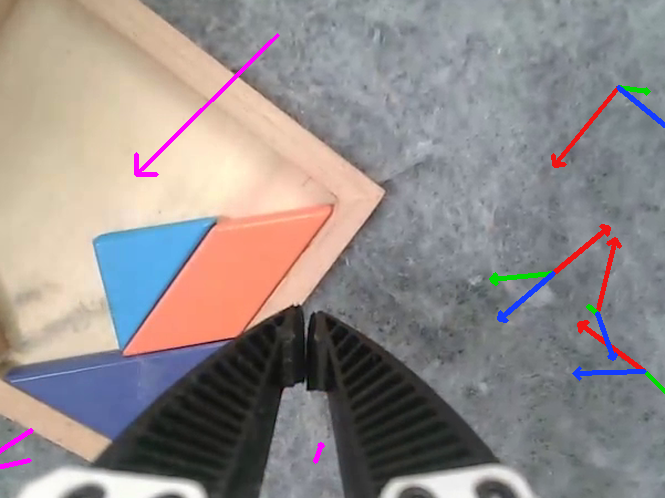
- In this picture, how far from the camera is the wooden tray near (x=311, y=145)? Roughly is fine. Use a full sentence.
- Along the camera's viewing axis, the wooden tray near (x=311, y=145) is 15 centimeters out.
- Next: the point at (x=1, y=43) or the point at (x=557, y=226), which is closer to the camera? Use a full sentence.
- When the point at (x=1, y=43) and the point at (x=557, y=226) are compared by distance to the camera, the closer is the point at (x=1, y=43).
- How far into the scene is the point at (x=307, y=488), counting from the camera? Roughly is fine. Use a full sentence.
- The z-distance from the camera to the point at (x=307, y=488) is 18 centimeters.
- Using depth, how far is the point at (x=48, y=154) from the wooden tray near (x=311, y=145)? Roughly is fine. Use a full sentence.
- The distance of the point at (x=48, y=154) from the wooden tray near (x=311, y=145) is about 7 centimeters.
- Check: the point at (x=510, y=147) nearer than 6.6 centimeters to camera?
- nope
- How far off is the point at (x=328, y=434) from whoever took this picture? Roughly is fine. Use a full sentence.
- In this image, the depth of the point at (x=328, y=434) is roughly 17 centimeters.
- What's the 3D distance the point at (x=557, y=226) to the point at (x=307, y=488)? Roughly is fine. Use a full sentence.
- The distance separating the point at (x=557, y=226) and the point at (x=307, y=488) is roughly 12 centimeters.
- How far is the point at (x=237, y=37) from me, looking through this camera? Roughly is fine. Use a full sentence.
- Measured from the camera, the point at (x=237, y=37) is 14 centimeters away.
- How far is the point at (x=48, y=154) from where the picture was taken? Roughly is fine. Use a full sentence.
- The point at (x=48, y=154) appears at a camera distance of 14 centimeters.
